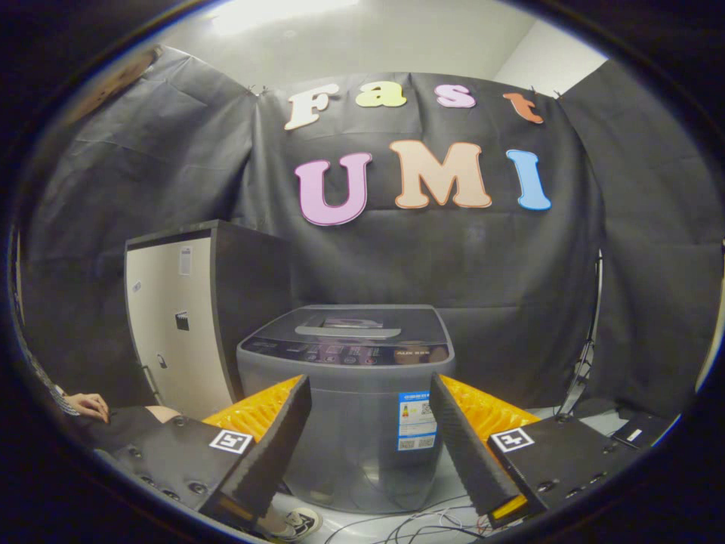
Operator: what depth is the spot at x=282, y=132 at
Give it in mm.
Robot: 876 mm
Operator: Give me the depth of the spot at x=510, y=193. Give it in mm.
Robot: 718 mm
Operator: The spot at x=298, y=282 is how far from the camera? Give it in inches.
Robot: 35.5 in
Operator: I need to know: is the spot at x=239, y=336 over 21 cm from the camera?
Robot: yes
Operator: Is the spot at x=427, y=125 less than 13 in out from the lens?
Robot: no
